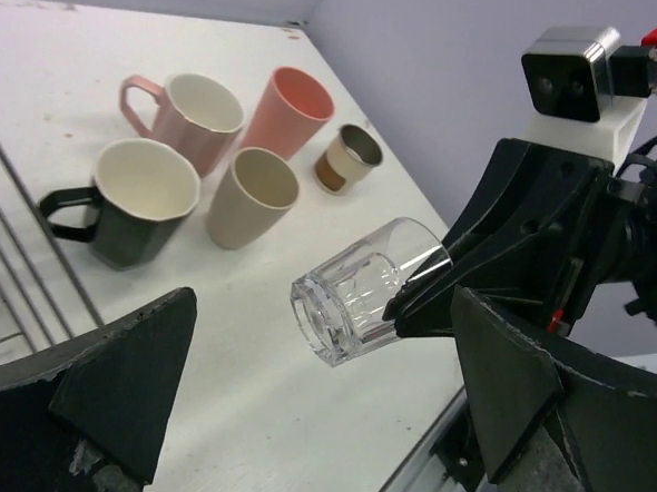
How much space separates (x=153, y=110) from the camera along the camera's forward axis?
0.55m

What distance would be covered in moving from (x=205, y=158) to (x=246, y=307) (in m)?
0.17

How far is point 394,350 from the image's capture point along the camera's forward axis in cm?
56.7

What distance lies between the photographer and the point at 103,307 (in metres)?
0.40

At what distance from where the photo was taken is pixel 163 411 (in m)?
0.13

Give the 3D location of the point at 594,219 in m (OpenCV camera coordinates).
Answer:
(0.133, -0.013, 0.211)

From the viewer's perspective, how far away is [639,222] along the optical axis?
0.818 feet

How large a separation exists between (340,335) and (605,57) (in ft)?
0.59

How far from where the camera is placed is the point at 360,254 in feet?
0.72

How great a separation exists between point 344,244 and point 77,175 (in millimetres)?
334

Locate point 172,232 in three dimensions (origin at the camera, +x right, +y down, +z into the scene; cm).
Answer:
(-13.4, -1.2, 37.5)

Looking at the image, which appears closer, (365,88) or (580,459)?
(580,459)

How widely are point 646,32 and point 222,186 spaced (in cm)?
61.6

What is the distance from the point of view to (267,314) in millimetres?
487

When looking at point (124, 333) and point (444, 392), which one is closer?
point (124, 333)

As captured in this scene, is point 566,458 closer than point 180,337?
Yes

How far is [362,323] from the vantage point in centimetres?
20.3
